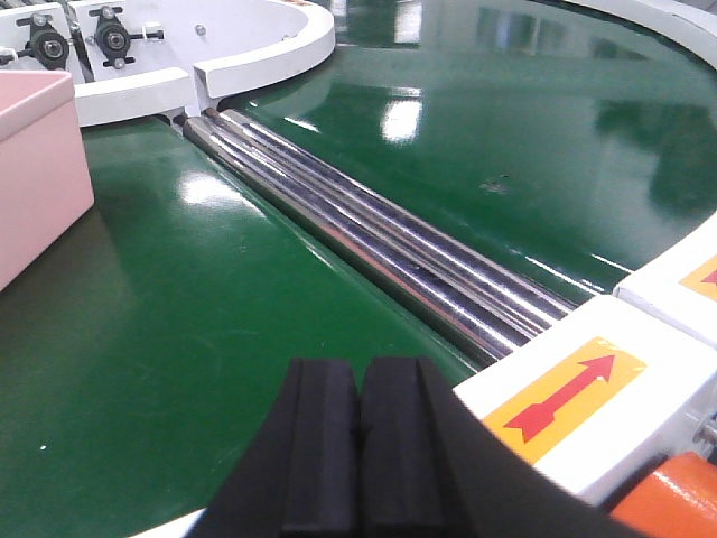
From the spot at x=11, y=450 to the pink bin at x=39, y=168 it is 19.0 cm.
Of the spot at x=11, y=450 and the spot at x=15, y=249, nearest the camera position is the spot at x=11, y=450.
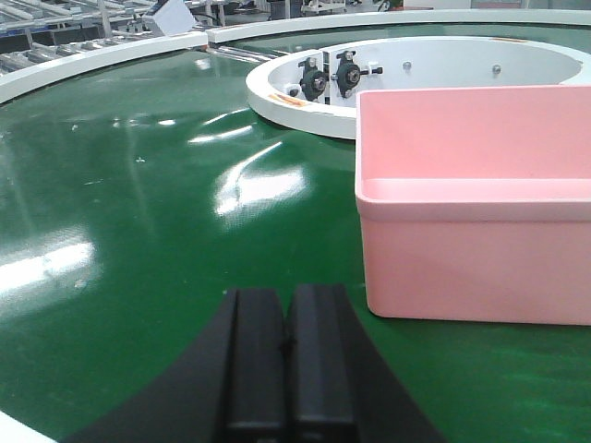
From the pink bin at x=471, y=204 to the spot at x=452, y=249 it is 3.5 cm.
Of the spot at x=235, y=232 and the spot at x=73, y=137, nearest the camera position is the spot at x=235, y=232.
